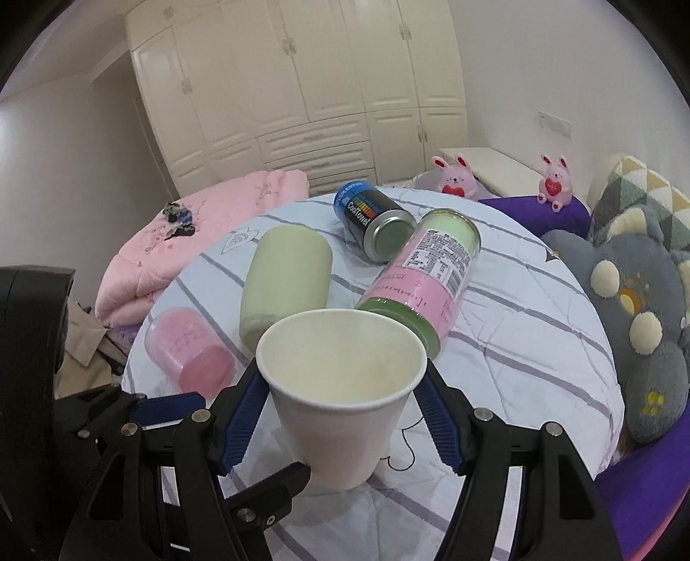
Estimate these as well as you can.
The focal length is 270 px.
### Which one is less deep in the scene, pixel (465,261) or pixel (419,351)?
pixel (419,351)

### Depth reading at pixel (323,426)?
87 millimetres

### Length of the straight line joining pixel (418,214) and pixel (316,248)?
188 millimetres

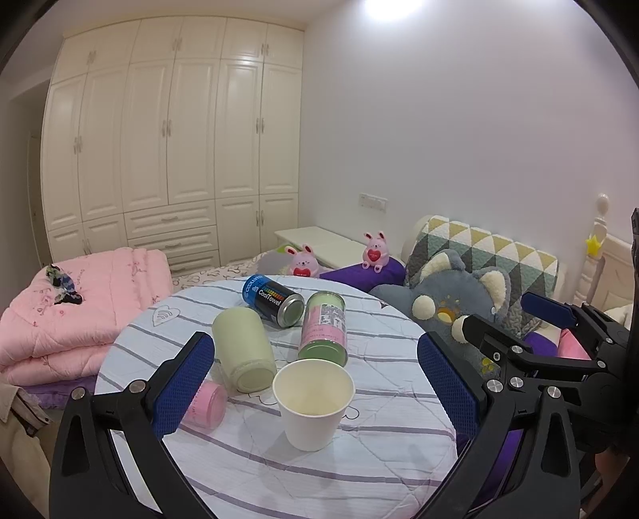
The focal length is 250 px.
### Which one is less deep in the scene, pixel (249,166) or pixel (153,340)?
pixel (153,340)

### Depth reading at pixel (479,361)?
593 millimetres

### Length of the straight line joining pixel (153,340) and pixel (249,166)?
1878 millimetres

